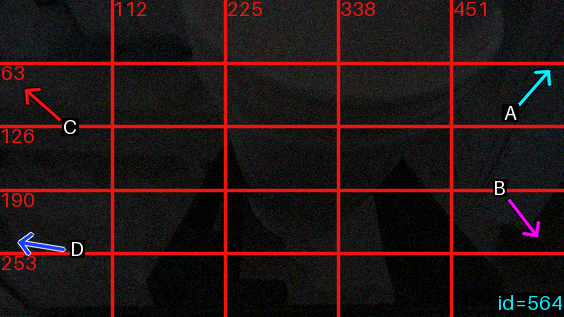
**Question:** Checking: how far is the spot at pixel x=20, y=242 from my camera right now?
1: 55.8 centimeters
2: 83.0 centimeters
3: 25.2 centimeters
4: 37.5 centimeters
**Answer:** 2

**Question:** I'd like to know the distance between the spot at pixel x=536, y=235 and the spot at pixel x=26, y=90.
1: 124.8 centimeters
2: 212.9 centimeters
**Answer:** 1

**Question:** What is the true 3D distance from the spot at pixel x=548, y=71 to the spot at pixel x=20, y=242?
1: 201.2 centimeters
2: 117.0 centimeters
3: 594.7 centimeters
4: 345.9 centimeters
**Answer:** 2

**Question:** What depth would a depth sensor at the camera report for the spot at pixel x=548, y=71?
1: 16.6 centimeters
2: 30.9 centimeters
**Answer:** 1

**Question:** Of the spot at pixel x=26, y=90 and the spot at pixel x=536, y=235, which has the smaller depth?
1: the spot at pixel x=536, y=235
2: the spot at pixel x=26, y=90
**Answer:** 2

